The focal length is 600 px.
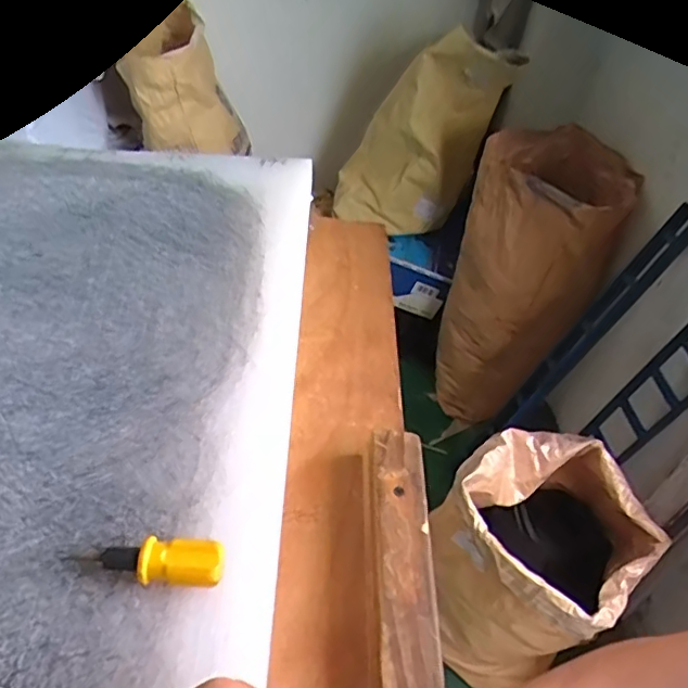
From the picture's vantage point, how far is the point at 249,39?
5.961 ft

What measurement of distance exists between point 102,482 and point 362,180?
1.421 meters

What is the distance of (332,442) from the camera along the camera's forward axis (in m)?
0.508

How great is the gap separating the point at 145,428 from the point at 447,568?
88.2cm

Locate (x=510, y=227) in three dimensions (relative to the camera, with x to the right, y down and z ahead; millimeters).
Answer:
(384, -269, 1388)

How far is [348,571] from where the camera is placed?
0.438 metres

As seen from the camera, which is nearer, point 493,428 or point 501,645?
point 501,645

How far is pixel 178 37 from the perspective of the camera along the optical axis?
163.8cm

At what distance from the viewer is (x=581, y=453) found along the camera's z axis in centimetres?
109.8

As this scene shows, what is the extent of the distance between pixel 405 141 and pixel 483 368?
64.8 centimetres

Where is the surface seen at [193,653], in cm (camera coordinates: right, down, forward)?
(-8.4, 17.3, 33.7)

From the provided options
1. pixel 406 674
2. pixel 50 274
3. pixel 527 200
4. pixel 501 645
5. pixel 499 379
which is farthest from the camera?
pixel 499 379

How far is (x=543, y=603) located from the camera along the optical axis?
36.77 inches

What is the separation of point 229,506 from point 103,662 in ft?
0.366

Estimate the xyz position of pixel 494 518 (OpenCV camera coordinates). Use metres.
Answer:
(0.289, 0.334, 1.155)

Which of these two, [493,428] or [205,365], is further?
[493,428]

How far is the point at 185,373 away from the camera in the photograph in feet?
1.549

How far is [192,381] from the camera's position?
1.534ft

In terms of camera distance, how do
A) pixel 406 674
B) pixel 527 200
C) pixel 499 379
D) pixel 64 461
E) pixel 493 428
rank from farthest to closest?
pixel 499 379
pixel 493 428
pixel 527 200
pixel 64 461
pixel 406 674

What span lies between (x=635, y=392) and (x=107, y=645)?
114.8 centimetres

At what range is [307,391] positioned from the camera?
21.37 inches

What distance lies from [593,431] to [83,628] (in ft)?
3.931

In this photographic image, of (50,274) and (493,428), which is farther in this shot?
(493,428)
